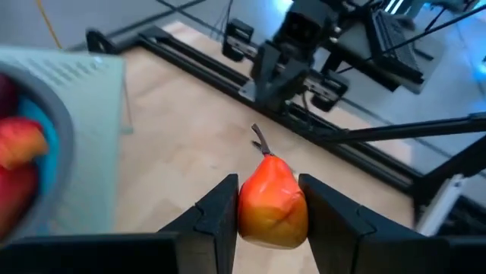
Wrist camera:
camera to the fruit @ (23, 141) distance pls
About 0.154 meters.
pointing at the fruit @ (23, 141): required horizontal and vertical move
Left 0.151 meters, then up 0.002 meters.
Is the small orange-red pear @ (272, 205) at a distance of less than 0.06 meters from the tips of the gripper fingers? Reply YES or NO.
YES.
